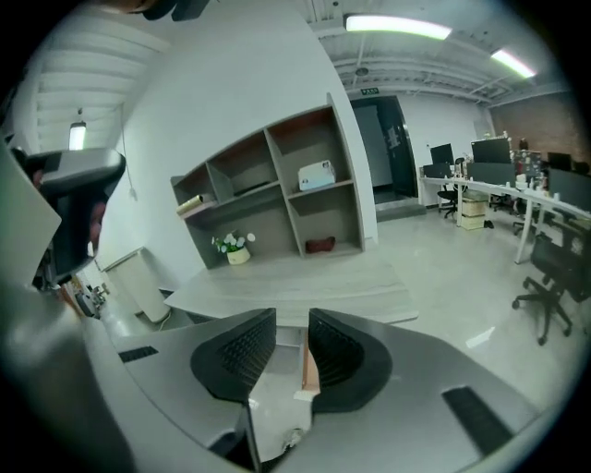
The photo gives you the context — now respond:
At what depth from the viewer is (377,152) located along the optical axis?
2.686 meters

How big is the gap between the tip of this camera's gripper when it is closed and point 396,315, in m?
0.278

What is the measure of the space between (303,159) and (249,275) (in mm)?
529

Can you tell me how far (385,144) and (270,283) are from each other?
381.5cm

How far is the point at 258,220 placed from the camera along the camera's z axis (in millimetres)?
672

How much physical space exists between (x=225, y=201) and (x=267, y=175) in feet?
0.692

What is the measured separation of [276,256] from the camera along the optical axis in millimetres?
679

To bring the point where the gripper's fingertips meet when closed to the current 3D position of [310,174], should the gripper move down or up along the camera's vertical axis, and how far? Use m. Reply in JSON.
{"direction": "up", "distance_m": 0.284}

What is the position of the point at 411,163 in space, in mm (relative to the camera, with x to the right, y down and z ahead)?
(2280, -1487, 2076)

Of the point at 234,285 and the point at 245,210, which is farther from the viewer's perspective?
the point at 245,210

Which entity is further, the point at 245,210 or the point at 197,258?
the point at 197,258

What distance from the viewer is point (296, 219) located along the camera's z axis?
1.840 ft

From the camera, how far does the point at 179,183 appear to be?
58.2 centimetres

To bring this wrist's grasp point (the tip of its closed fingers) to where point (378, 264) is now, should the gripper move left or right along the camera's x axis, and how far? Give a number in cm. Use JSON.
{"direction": "right", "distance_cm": 27.5}

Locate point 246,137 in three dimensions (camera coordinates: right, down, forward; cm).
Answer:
(-18.0, -37.3, 43.2)

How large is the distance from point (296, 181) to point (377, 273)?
0.452 meters

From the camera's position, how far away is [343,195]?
1.767 feet

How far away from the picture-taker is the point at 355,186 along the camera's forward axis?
1.405 feet

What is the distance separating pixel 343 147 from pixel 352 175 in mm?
101

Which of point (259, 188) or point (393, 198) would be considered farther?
point (393, 198)

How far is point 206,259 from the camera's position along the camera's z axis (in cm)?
74.2

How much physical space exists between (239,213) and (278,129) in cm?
42.9

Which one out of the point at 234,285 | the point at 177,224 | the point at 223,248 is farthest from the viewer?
the point at 177,224

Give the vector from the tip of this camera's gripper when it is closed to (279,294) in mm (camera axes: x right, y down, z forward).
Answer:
(-42, 120, 310)

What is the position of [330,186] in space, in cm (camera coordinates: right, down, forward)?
(11.6, -17.5, 44.1)

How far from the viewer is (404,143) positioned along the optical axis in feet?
6.614

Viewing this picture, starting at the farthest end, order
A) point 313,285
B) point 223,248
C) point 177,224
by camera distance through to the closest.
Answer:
1. point 177,224
2. point 223,248
3. point 313,285
